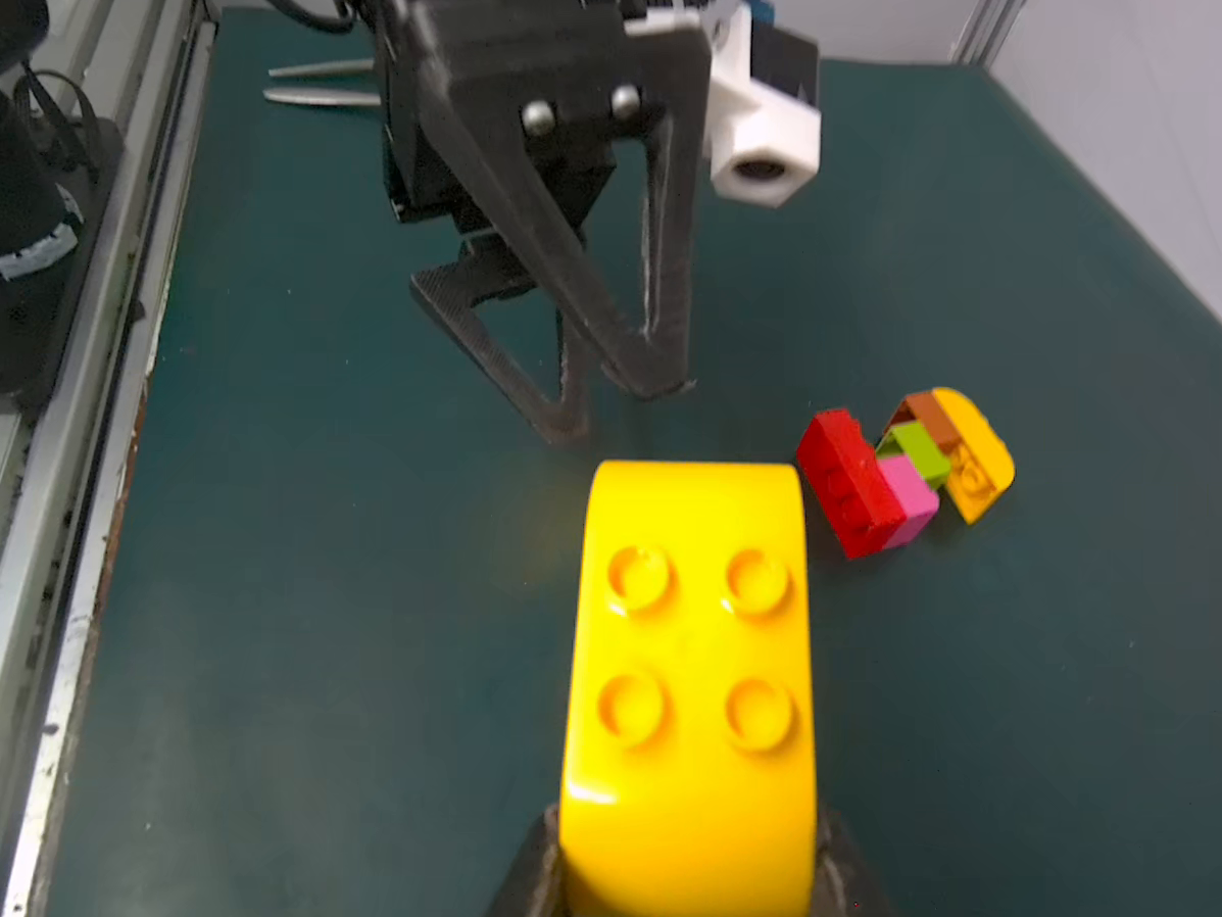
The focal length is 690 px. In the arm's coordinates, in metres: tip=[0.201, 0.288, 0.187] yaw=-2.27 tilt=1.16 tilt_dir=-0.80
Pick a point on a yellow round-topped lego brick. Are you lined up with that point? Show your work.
Yellow round-topped lego brick: at (690, 689)
Going straight down, the gripper lands at: (667, 859)
Gap right in the image ~ -0.002 m
Gap up in the image ~ 0.014 m
Image right, in the arm's axes = (cos(yaw), sin(yaw)) = (cos(-2.27), sin(-2.27)) = (-0.644, -0.765)
Image up, in the arm's axes = (-sin(yaw), cos(yaw)) = (0.765, -0.644)
Move = gap right * image right + gap up * image up = -0.002 * (-0.644, -0.765) + 0.014 * (0.765, -0.644) = (0.012, -0.007) m
Goal = tip + move = (0.201, 0.288) + (0.012, -0.007) = (0.213, 0.281) m
Length of the move = sqrt(0.012**2 + (-0.007)**2) = 0.014 m
Lined up (within 0.02 m)? 0.014 < 0.02, so yes
